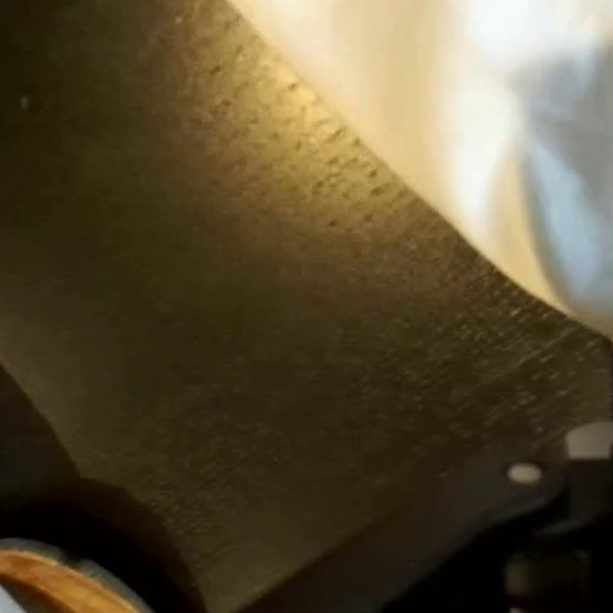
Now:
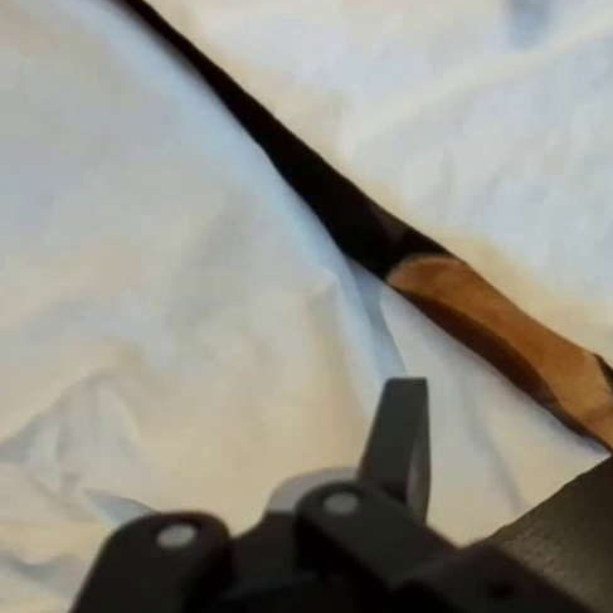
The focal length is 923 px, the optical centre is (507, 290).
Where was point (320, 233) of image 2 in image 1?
out of view
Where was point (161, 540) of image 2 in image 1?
on the gripper
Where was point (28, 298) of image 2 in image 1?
out of view
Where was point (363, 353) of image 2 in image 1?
out of view
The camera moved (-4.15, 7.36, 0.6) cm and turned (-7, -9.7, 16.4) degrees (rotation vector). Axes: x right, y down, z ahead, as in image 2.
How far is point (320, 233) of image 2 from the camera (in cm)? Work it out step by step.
In image 1: out of view, so can't triangulate
Depth ≈ 25.2 cm
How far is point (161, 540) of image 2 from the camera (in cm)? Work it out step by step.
In image 1: it moves with the camera, so can't triangulate
Depth ≈ 10.5 cm
